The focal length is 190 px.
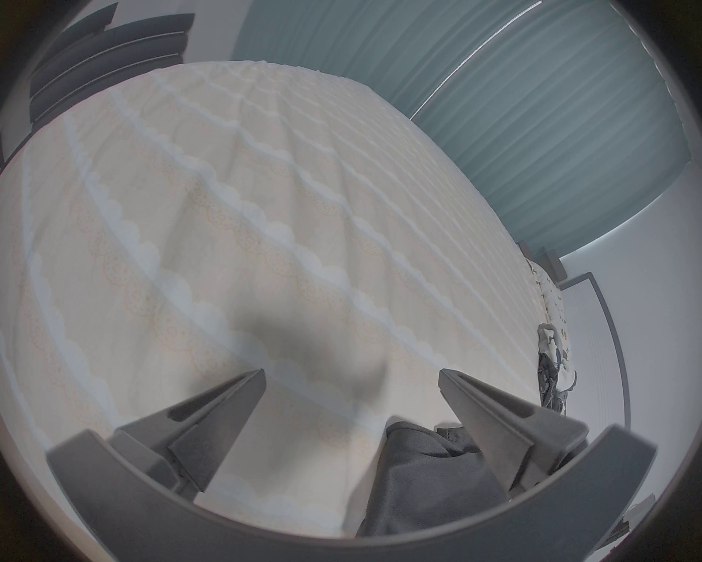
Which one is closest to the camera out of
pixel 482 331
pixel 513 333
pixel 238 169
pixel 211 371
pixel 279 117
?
pixel 211 371

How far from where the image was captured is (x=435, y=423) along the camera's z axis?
144 millimetres

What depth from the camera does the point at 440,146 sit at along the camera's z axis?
1056 mm

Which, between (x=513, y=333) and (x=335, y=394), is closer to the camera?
(x=335, y=394)

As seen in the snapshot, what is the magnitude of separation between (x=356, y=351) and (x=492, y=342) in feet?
0.893

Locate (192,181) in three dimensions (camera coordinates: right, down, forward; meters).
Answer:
(-0.123, -0.078, 0.110)

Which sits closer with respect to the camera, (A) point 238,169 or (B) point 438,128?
(A) point 238,169

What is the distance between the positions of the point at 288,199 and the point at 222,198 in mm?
55

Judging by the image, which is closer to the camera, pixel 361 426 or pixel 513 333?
pixel 361 426

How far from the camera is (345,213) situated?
0.184m

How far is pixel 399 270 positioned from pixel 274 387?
156 millimetres

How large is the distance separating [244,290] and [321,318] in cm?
5.4

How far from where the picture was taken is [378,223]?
0.208 m

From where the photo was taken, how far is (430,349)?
6.95 inches

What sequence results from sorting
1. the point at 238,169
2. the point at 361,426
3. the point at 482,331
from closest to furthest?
the point at 361,426 → the point at 238,169 → the point at 482,331

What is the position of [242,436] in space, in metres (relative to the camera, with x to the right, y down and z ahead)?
(-0.057, 0.083, 0.075)

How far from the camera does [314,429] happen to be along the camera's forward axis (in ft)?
0.315

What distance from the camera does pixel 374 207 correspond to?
21.7cm

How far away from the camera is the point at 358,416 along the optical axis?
0.113m

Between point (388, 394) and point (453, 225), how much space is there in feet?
1.137

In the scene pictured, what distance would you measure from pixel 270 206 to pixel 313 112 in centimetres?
25.7

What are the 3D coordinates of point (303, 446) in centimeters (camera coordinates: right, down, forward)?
(-2.7, 9.7, 8.8)

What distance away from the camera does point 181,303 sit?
8.4cm
